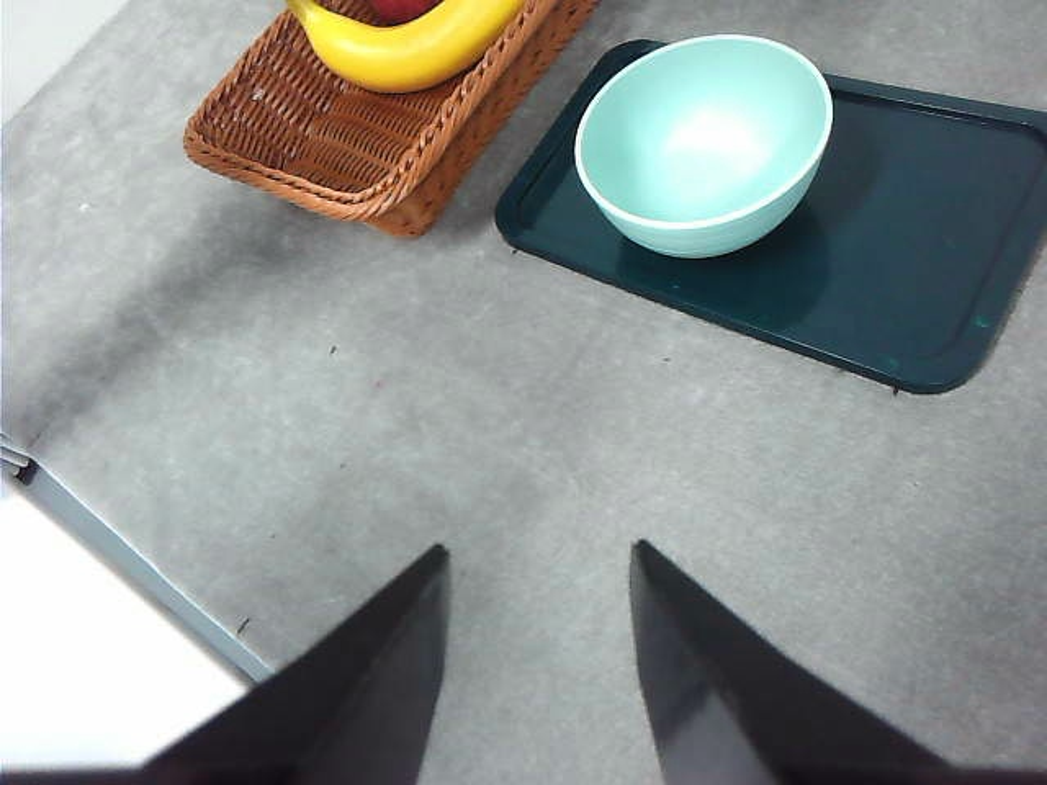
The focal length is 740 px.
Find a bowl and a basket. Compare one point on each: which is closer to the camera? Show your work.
Bowl: pixel (704, 146), depth: about 40.3 cm
Basket: pixel (362, 149), depth: about 50.2 cm
Compare the depths: 40.3 < 50.2
Closer: bowl
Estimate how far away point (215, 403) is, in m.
0.448
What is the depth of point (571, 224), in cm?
42.5
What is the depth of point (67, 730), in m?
0.375
